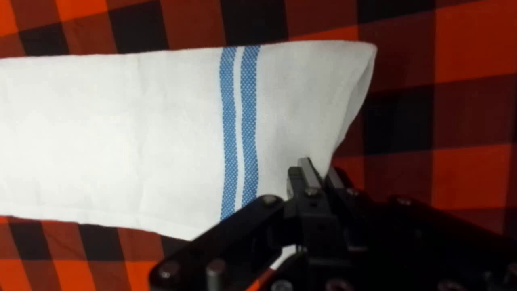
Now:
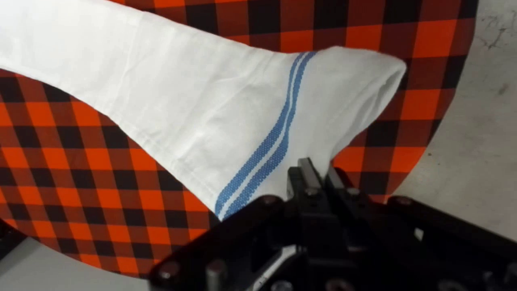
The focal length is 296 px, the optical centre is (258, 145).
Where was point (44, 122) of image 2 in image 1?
out of view
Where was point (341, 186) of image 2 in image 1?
on the gripper
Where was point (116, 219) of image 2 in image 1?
out of view
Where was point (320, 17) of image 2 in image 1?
[373, 132]
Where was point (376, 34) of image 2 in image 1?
[493, 158]
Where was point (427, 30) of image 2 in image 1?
out of view
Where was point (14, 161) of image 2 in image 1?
out of view
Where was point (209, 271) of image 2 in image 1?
on the gripper
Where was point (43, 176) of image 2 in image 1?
out of view
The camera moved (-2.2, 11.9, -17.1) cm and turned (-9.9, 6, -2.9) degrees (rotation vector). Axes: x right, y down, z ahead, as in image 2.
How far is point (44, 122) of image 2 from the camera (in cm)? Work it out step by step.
Match in image 1: out of view, so can't triangulate
Estimated depth ≈ 48.8 cm
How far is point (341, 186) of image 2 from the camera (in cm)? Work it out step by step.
Match in image 1: it moves with the camera, so can't triangulate
Estimated depth ≈ 13.8 cm
